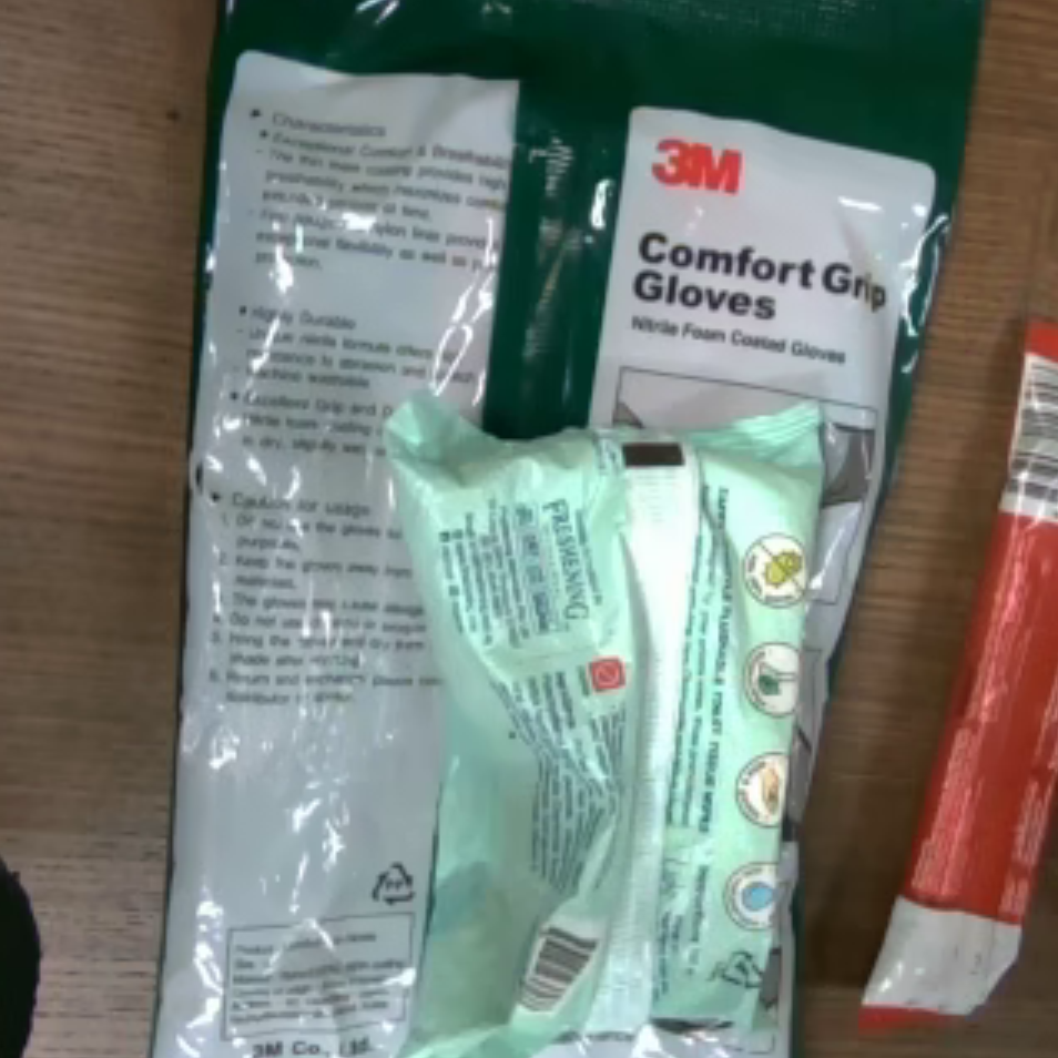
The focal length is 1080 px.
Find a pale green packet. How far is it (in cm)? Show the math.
Position in the image: (603, 540)
Opposite edges: (603, 430), (603, 1029)
Apparent span = 1029 - 430 = 599 px
True span: about 10.9 cm
Distance from the camera = focal length * true span / apparent span = 1080 * 10.9 / 599 = 19.7 cm
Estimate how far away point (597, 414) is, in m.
0.201
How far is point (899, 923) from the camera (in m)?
0.224
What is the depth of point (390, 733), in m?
0.201
